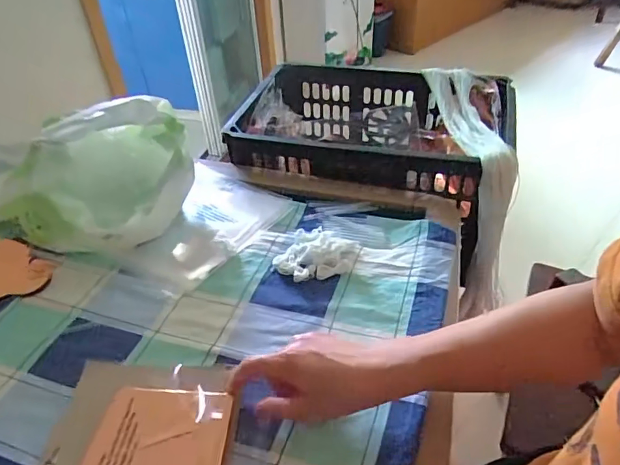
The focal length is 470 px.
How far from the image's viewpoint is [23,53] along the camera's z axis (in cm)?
132.2

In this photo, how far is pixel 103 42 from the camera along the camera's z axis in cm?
143.5

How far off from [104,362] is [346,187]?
39.2 centimetres

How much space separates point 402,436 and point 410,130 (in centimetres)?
67.0

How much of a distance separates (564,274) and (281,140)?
0.627 m

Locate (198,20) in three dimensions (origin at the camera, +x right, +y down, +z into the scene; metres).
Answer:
(-0.499, -0.950, 2.098)

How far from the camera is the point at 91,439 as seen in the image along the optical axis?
0.406m

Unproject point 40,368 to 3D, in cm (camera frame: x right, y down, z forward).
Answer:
(-26.9, 13.6, 47.0)

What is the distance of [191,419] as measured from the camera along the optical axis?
404 mm

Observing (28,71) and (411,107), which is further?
(28,71)

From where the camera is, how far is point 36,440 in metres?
0.413

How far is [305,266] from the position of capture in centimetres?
55.5

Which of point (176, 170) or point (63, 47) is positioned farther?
point (63, 47)

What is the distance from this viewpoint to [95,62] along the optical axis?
1.448 m

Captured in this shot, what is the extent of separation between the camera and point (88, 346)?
1.589 ft

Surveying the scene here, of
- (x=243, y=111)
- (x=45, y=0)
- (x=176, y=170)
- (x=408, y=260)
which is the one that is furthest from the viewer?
(x=45, y=0)

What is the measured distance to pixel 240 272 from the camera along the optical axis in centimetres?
55.6

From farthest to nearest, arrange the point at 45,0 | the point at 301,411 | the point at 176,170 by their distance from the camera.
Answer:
the point at 45,0
the point at 176,170
the point at 301,411

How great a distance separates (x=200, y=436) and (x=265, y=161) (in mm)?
456

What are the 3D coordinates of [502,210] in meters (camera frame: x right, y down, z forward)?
(0.286, -0.032, 0.692)

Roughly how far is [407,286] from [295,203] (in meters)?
0.209

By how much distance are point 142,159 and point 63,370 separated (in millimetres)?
316

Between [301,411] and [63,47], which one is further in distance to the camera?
[63,47]
